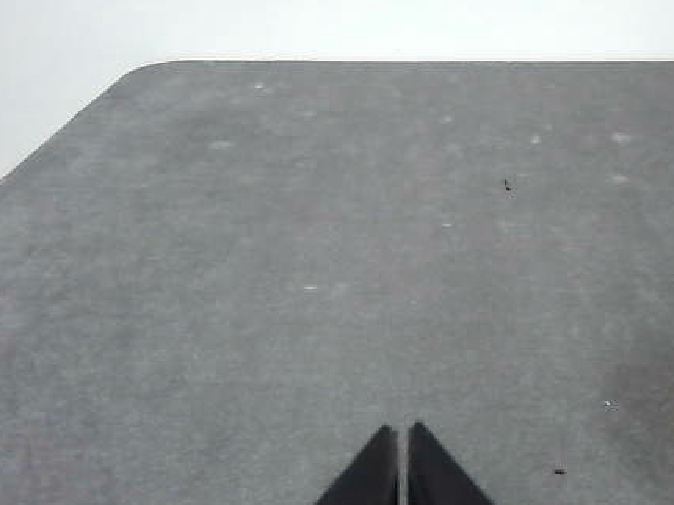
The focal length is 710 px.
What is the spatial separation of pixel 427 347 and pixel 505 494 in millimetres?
90

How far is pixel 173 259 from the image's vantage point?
1.345 feet

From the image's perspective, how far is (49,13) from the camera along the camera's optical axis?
73.0 cm

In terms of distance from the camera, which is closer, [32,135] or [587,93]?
[587,93]

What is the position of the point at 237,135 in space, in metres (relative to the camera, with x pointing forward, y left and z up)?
(0.566, 0.076, 0.090)

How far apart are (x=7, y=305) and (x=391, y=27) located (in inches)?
18.13

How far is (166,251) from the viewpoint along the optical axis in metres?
0.417

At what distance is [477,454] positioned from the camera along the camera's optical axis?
27.1 cm

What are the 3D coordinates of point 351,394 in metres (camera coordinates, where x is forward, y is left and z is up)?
(0.305, -0.006, -0.061)

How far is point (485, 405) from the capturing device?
293mm

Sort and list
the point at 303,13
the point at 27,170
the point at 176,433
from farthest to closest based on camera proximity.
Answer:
the point at 303,13, the point at 27,170, the point at 176,433

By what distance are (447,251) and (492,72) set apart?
0.331 m

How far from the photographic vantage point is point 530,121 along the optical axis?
56.5cm

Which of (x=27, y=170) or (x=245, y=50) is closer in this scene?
(x=27, y=170)

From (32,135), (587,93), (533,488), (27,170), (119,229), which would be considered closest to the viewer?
(533,488)

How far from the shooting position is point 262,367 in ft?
1.065

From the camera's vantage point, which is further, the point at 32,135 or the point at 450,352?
the point at 32,135

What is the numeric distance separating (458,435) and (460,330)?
0.069 m

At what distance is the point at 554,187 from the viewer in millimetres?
464

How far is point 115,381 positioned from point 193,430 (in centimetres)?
5.1

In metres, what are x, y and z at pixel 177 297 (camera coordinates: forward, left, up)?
(0.378, 0.082, -0.023)

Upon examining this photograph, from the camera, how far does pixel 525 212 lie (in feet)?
1.430

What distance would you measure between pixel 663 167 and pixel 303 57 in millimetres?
382
